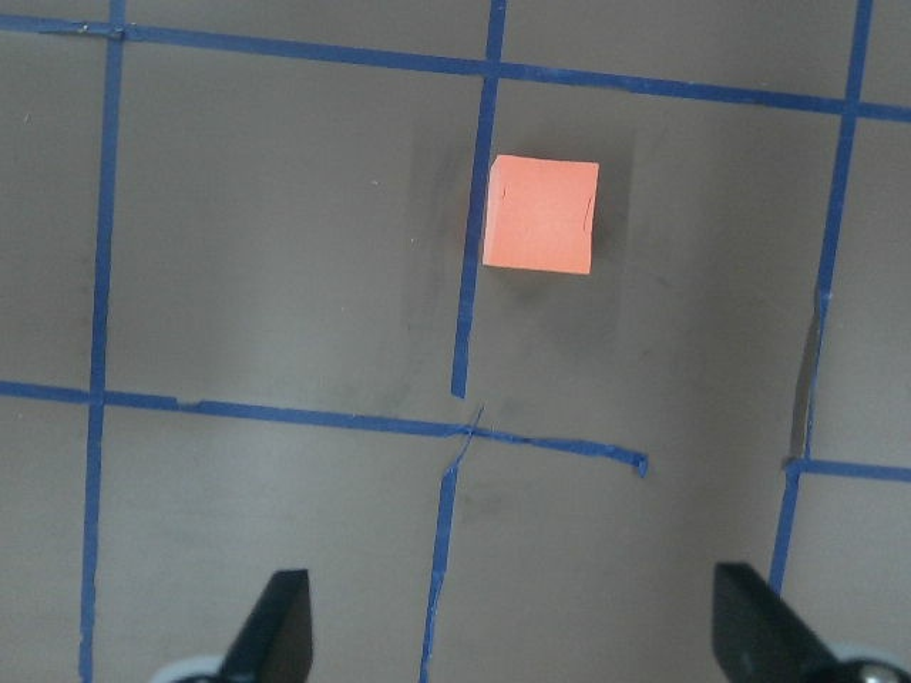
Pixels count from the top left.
From the jaws, how far left or right is the orange block?
3.3 cm to the right.
Depth reading at the orange block?
Around 37.9 cm.
How much up-down offset separates the orange block from the TCP's approach line in the tool frame?
11.5 cm up.
